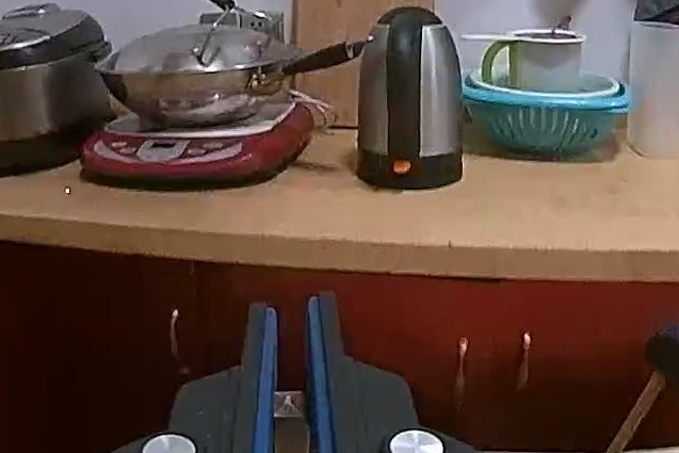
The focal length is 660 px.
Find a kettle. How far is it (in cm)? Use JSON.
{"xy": [406, 82], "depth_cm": 81.5}
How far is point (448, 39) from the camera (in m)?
0.847
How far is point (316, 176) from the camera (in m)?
0.934
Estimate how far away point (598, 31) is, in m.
1.119
